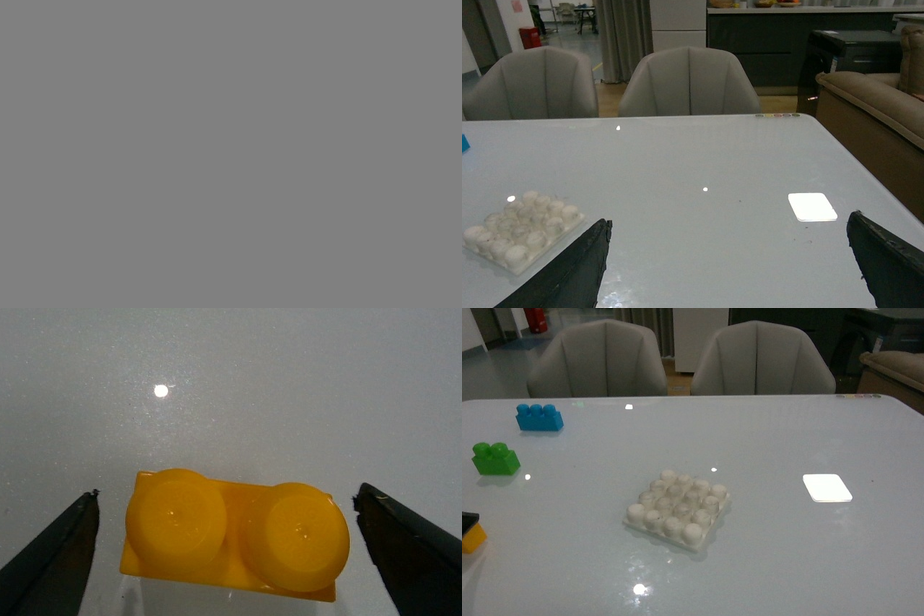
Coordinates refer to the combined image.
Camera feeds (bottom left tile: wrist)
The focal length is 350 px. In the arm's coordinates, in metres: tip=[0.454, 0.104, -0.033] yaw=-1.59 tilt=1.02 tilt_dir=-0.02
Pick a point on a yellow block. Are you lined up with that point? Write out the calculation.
Yellow block: pixel (234, 535)
Where the gripper would land if lowered straight down: (216, 487)
Offset right in the image ≈ 0.004 m
Offset up in the image ≈ -0.013 m
Image right, in the arm's axes = (cos(yaw), sin(yaw)) = (cos(-1.59), sin(-1.59)) = (-0.019, -1.000)
Image up, in the arm's axes = (-sin(yaw), cos(yaw)) = (1.000, -0.019)
Move = offset right · image right + offset up · image up = 0.004 · (-0.019, -1.000) + (-0.013) · (1.000, -0.019) = (-0.013, -0.004) m
Target = tip + move = (0.454, 0.104) + (-0.013, -0.004) = (0.441, 0.100) m
Length of the move = √((-0.013)² + (-0.004)²) = 0.014 m
Lined up (within 0.02 m)? 0.014 < 0.02, so yes
